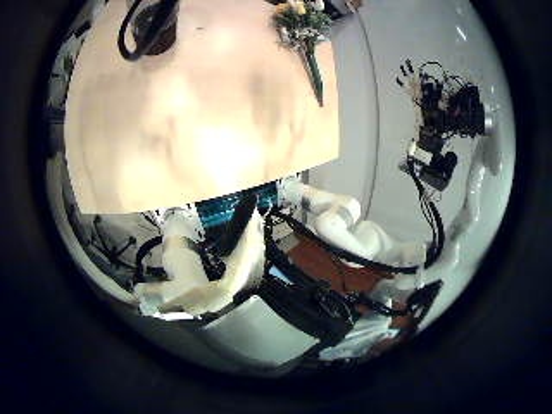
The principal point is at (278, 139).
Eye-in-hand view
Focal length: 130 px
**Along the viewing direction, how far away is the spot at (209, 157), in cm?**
~33cm

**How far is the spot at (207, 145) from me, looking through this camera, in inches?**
~13in

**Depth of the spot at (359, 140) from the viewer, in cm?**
~104cm

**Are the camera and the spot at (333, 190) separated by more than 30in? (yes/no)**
yes

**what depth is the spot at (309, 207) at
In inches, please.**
~17in

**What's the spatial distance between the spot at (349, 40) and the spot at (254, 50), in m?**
~1.17m

